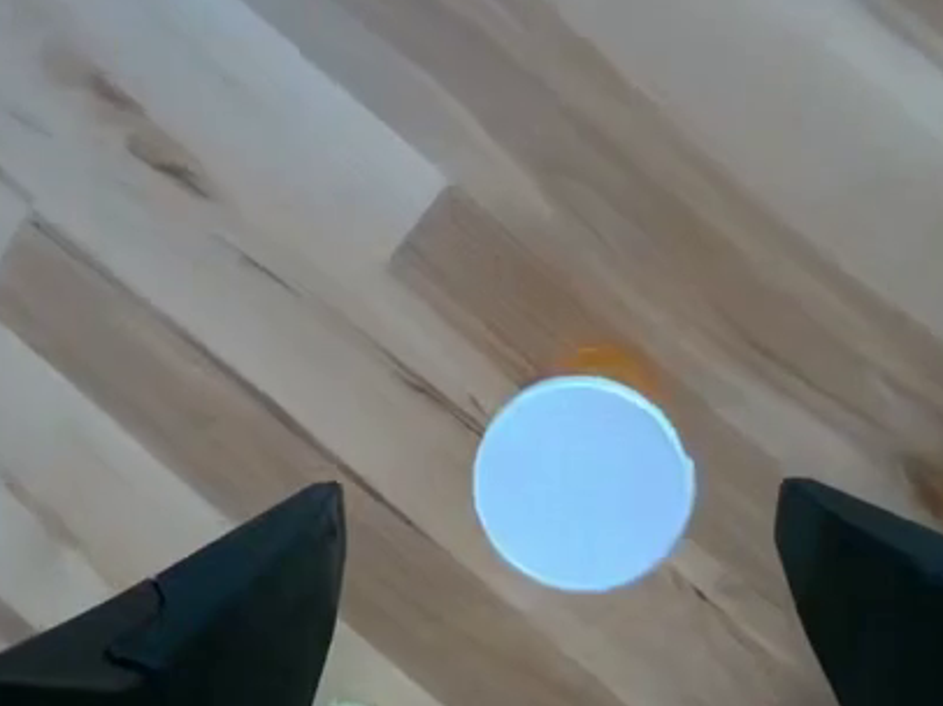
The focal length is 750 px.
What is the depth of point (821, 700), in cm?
22.3
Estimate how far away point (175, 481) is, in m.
0.25
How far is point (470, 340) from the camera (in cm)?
22.1
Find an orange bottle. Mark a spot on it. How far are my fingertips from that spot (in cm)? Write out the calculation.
Where the fingertips would meet: at (575, 510), depth ≈ 10.9 cm
Orange bottle: at (584, 479), depth ≈ 15.3 cm
Ahead = object depth − fingertip depth = 15.3 − 10.9 = 4.4 cm
Right of the fingertips ≈ 0.6 cm
Down from the fingertips ≈ 0.1 cm
Total distance = √(ahead² + right² + down²) = √(4.4² + 0.6² + 0.1²) = 4.4 cm
